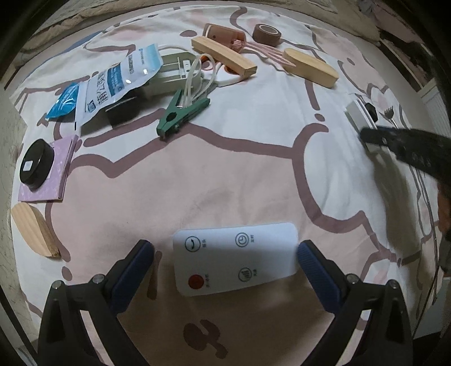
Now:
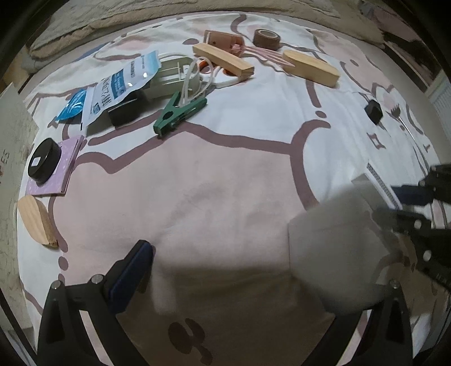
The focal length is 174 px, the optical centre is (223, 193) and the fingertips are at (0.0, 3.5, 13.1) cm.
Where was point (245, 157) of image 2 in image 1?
[249, 161]
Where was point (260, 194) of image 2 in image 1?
[265, 198]
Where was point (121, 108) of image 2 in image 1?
[119, 107]
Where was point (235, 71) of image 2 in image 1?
[237, 69]
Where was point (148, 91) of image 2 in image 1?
[147, 88]
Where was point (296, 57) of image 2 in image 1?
[297, 56]
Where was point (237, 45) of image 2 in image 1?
[239, 41]
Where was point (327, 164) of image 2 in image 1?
[326, 168]
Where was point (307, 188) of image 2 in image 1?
[308, 192]
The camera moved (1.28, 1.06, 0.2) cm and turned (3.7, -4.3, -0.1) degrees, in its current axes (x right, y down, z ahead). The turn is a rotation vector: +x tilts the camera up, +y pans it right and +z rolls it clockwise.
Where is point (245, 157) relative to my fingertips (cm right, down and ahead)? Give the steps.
Same point in image 1: (249, 161)
Lens distortion: small
Without the rotation = (249, 161) rotated by (-3.7, 4.3, 0.1) degrees = (262, 172)
Disparity in x = 262 − 245 = 17 px
Pixels from centre = 262 − 223 = 39 px
Depth = (focal length × move right − pixels from centre × move ahead) / disparity = (174 × 1.28 − 39 × 0.2) / 17 = (222.72 − 7.8) / 17 = 214.92 / 17 = 12.6 cm
Right of the camera = (x − centre x) × depth / focal length = (245 − 223) × 12.6 / 174 = 1.6 cm
Down from the camera = (y − centre y) × depth / focal length = (157 − 193) × 12.6 / 174 = -2.6 cm
From the fingertips = (right, down, depth) − fingertips = (1.6, -2.6, 12.6) − (0.0, 3.5, 13.1) = (1.6, -6.1, -0.5) cm
Would closing now pinch that exact spot? no
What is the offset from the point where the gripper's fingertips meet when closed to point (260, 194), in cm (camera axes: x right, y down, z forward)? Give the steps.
Same point in image 1: (265, 198)
Lens distortion: small
Without the rotation = (265, 198) rotated by (-3.7, 4.3, 0.1) degrees = (279, 210)
Disparity in x = 279 − 260 = 19 px
Pixels from centre = 279 − 223 = 56 px
Depth = (focal length × move right − pixels from centre × move ahead) / disparity = (174 × 1.28 − 56 × 0.2) / 19 = (222.72 − 11.2) / 19 = 211.52 / 19 = 11.1 cm
Right of the camera = (x − centre x) × depth / focal length = (260 − 223) × 11.1 / 174 = 2.4 cm
Down from the camera = (y − centre y) × depth / focal length = (194 − 193) × 11.1 / 174 = 0.1 cm
From the fingertips = (right, down, depth) − fingertips = (2.4, 0.1, 11.1) − (0.0, 3.5, 13.1) = (2.4, -3.4, -2.0) cm
Would closing now pinch that exact spot? no
